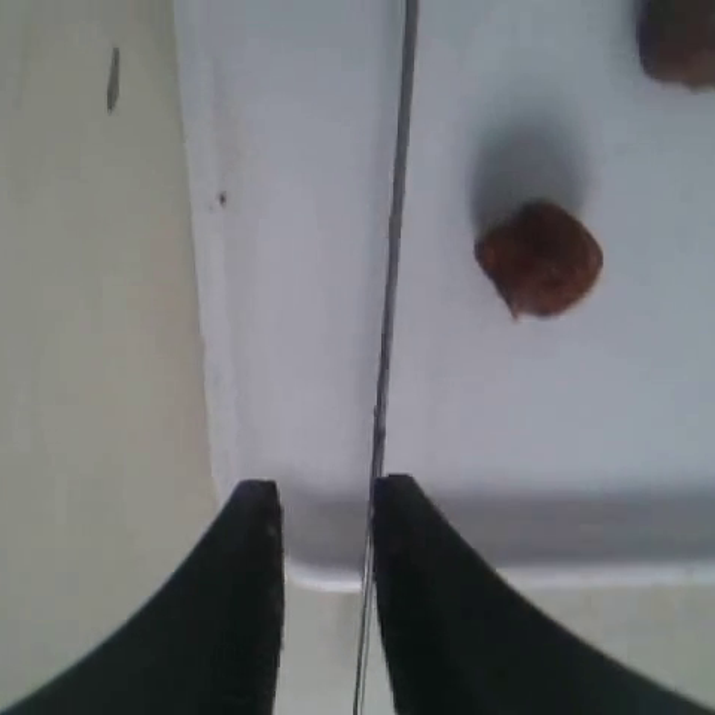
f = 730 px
I need to center on the thin metal skewer at (411, 52). Shift left or right? -> right
In the end effector's frame, where vertically is the thin metal skewer at (411, 52) compared with the gripper's line of pointing, in inches? No need to be exact. -> up 3 inches
The white tray at (604, 443) closer than 2 inches to the fingertips? (yes/no) -> no
Robot, how far forward along the approach axis is the thin metal skewer at (411, 52) from your fingertips, in inches? No need to be exact. -> approx. 3 inches
